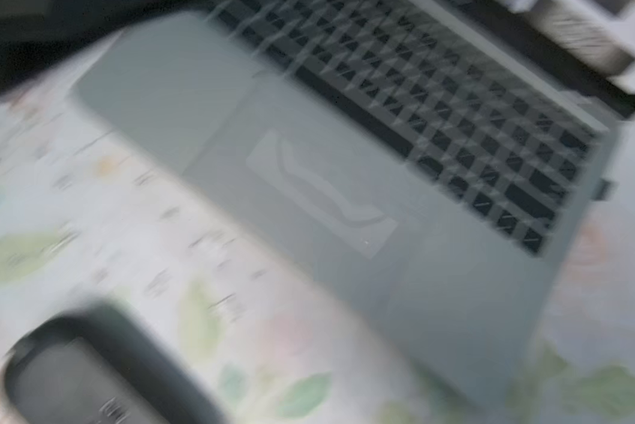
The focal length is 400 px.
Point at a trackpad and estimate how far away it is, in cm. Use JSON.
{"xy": [291, 167], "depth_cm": 25.9}
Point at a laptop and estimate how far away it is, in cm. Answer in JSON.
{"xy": [391, 124], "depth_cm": 27.1}
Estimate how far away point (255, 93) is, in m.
0.266
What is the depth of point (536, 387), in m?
0.249
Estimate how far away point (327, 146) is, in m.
0.265
